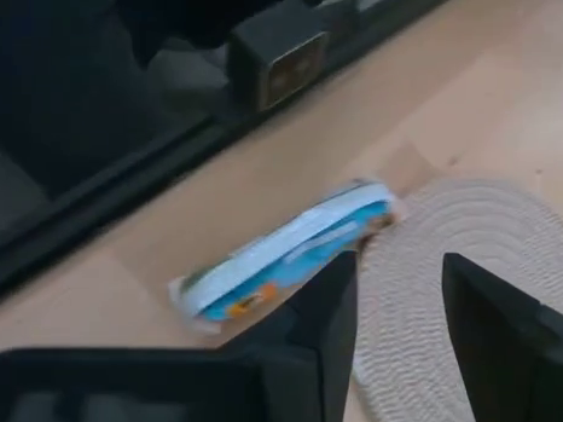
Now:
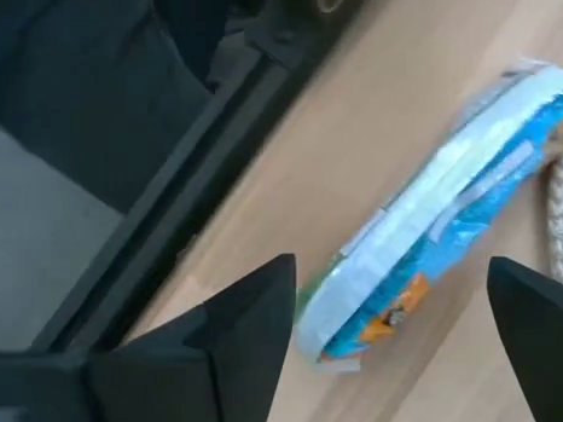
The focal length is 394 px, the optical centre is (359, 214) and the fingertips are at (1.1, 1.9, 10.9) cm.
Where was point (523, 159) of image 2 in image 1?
[350, 230]
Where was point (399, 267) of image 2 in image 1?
[261, 273]
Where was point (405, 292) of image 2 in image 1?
[260, 290]
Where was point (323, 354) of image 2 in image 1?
[198, 315]
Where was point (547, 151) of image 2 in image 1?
[365, 230]
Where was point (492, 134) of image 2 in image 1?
[336, 211]
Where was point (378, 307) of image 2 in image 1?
[243, 294]
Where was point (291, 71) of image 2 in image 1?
[227, 132]
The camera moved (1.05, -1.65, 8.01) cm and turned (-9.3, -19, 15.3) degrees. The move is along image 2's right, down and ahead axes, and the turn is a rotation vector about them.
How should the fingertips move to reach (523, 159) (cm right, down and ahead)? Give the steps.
Same point in image 1: (350, 230)
Lens distortion: small
Without the rotation = (350, 230) rotated by (9.3, 19, -15.3) degrees = (480, 149)
Shift in x = 480 - 523 = -43 px
Pixels from centre = 480 - 359 = 121 px
Depth = (focal length * move right - pixels from centre * move ahead) / shift = (394 * 1.05 - 121 * 8.01) / (-43) = (413.7 - 969.21) / (-43) = -555.51 / (-43) = 12.9 cm
Right of the camera = (x - centre x) * depth / focal length = (523 - 359) * 12.9 / 394 = 5.4 cm
Down from the camera = (y - centre y) * depth / focal length = (159 - 214) * 12.9 / 394 = -1.8 cm
Offset = (right, down, depth) - fingertips = (5.4, -1.8, 12.9) - (1.1, 1.9, 10.9) = (4.3, -3.7, 2.0) cm
Would the fingertips close on that exact spot? no
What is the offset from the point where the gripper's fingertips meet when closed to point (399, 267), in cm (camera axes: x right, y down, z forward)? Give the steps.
Same point in image 1: (261, 273)
Lens distortion: small
Without the rotation = (261, 273) rotated by (9.3, 19, -15.3) degrees = (403, 214)
Shift in y = 214 - 267 = -53 px
Pixels from centre = 214 - 214 = 0 px
Depth = (focal length * move down - pixels from centre * move ahead) / shift = (394 * (-1.65) - 0 * 8.01) / (-53) = (-650.1 - 0) / (-53) = -650.1 / (-53) = 12.3 cm
Right of the camera = (x - centre x) * depth / focal length = (399 - 359) * 12.3 / 394 = 1.2 cm
Down from the camera = (y - centre y) * depth / focal length = (267 - 214) * 12.3 / 394 = 1.7 cm
Offset = (right, down, depth) - fingertips = (1.2, 1.7, 12.3) - (1.1, 1.9, 10.9) = (0.1, -0.2, 1.4) cm
Would the fingertips close on that exact spot? maybe
